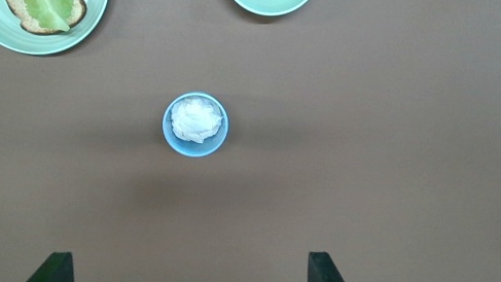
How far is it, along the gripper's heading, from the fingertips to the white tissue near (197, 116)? approximately 13.9in
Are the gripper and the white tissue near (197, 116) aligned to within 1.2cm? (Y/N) N
